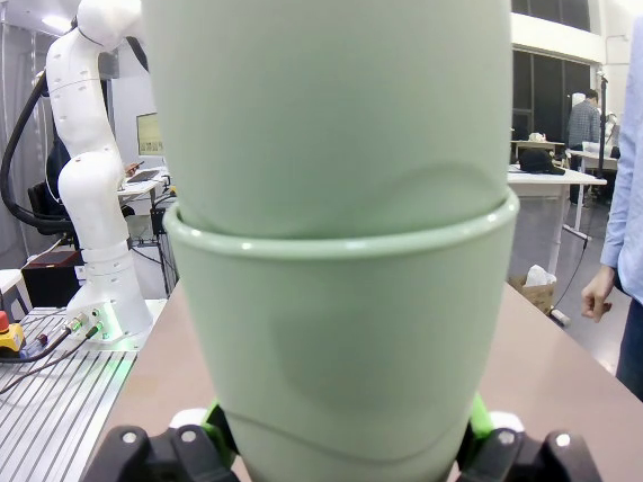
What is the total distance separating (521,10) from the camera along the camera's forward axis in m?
4.898

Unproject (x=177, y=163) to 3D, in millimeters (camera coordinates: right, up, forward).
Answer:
(-26, 14, 69)

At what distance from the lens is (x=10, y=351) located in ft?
2.206

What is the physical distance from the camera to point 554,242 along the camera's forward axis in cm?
219.5

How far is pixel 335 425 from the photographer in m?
0.075

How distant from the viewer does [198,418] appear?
102 millimetres

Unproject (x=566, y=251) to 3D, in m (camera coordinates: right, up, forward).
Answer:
(2.319, -0.092, 3.320)

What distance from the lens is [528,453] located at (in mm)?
82

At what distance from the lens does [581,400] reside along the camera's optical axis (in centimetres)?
36.2

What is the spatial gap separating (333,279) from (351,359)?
0.016 meters

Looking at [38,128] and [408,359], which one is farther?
[38,128]

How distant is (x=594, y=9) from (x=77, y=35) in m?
7.309

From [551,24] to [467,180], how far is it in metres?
6.960

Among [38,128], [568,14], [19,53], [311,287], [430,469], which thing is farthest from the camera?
[568,14]

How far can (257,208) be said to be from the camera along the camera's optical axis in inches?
2.49

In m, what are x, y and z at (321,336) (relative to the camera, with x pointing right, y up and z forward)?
(0.000, -0.016, 0.067)

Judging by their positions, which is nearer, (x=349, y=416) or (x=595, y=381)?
(x=349, y=416)

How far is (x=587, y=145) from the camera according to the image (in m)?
3.373

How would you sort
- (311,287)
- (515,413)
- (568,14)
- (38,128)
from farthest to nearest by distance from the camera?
(568,14) > (38,128) > (515,413) > (311,287)

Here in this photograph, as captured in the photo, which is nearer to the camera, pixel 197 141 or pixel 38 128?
pixel 197 141

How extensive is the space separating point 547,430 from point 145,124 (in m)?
3.412

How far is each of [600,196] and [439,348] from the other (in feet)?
19.912

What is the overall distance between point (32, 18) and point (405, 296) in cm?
508.0
